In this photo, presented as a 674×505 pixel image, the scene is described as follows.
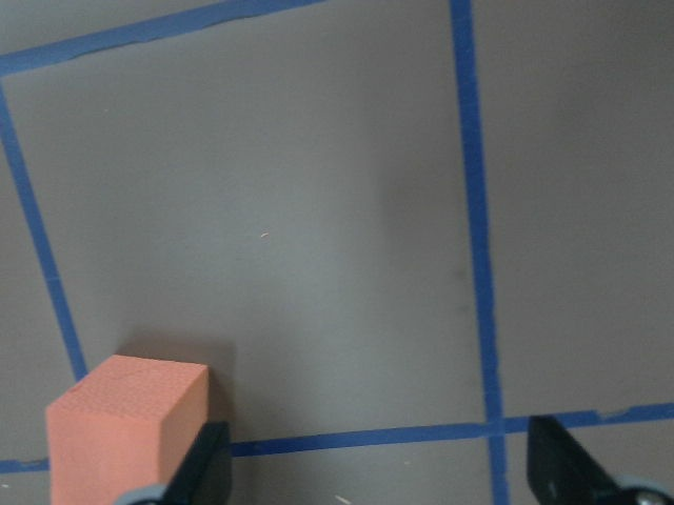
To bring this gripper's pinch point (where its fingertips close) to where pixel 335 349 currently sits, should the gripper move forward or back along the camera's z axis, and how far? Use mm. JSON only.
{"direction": "forward", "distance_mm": 109}

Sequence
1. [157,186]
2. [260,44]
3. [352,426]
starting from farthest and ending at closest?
[352,426], [157,186], [260,44]

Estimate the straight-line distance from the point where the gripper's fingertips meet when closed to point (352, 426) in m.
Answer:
0.127

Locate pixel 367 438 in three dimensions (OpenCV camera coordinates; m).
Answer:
(0.014, 0.109, 0.280)

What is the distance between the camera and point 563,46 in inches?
8.68

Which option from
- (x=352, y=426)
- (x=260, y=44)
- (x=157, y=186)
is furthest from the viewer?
(x=352, y=426)

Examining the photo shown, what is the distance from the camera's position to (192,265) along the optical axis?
0.265 m

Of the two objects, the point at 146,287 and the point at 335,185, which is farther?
the point at 146,287

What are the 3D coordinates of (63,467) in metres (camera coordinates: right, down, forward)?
(-0.142, 0.111, 0.245)

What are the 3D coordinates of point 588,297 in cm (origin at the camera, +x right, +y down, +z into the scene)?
(12.5, 2.5, 24.8)

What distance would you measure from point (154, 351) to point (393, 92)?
0.196 meters

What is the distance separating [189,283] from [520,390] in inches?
7.49

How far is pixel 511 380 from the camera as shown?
263 mm

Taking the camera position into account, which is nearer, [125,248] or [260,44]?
[260,44]

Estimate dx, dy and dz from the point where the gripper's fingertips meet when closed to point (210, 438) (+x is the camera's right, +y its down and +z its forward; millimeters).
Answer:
(-47, -8, -27)

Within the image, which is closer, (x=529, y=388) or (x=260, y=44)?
(x=260, y=44)

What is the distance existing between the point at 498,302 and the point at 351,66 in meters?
0.140

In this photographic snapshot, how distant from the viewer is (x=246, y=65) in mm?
237

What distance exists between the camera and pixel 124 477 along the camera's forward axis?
0.798 ft

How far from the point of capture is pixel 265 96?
240 mm

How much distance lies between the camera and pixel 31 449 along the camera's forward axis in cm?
30.9

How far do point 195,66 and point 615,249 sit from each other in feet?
0.743

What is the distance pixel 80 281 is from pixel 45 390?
0.079 meters

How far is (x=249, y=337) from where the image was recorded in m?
0.272

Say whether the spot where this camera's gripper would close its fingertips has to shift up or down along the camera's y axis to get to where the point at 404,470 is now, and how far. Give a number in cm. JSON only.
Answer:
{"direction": "down", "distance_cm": 6.9}

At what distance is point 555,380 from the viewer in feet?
0.854

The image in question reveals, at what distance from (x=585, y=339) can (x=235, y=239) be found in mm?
191
